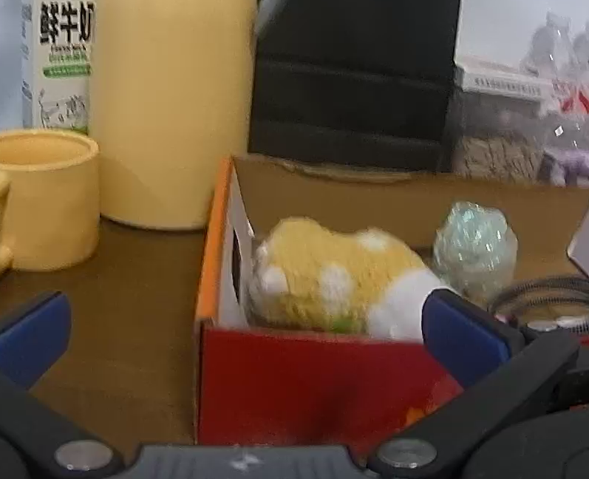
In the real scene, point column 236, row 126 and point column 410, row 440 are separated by 15.6 in, point to point.
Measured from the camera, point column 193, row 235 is 17.1 in away.
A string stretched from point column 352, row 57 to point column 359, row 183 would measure 7.2 in.
